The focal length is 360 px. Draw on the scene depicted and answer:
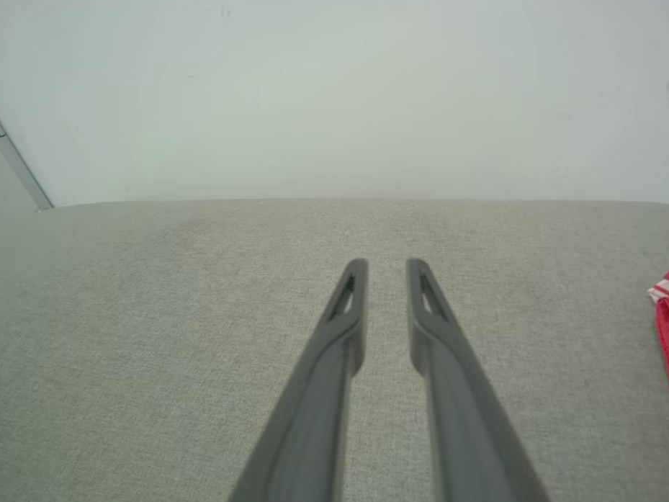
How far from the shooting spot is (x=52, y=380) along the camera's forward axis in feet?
0.995

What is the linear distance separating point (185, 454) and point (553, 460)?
22.7 centimetres

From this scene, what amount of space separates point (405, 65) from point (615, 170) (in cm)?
40.2

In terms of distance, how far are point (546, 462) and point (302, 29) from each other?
2.137 feet

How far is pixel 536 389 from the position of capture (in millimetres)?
220

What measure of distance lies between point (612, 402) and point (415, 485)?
139 millimetres

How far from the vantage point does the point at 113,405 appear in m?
0.273

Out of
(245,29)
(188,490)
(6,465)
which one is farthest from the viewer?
(245,29)

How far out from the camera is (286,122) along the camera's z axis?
26.78 inches

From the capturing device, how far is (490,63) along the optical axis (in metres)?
0.521

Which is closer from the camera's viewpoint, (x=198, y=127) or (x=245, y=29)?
(x=245, y=29)

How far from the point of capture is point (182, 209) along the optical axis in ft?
1.870

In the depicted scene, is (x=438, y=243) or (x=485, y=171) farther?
(x=485, y=171)

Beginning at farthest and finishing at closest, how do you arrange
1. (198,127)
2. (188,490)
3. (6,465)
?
(198,127), (6,465), (188,490)

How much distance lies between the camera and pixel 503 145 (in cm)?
58.0

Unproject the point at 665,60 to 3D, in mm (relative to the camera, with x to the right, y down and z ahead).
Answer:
(487, -285, 441)

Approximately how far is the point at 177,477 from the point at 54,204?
107.4 cm

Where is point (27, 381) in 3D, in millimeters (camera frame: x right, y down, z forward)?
(-248, 106, 308)

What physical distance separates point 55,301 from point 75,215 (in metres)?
0.281

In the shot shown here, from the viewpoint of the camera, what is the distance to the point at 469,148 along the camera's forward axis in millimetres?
600

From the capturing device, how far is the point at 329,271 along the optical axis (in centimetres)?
35.8

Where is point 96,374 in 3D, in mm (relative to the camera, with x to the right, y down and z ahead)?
(-187, 98, 299)

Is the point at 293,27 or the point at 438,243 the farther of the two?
the point at 293,27
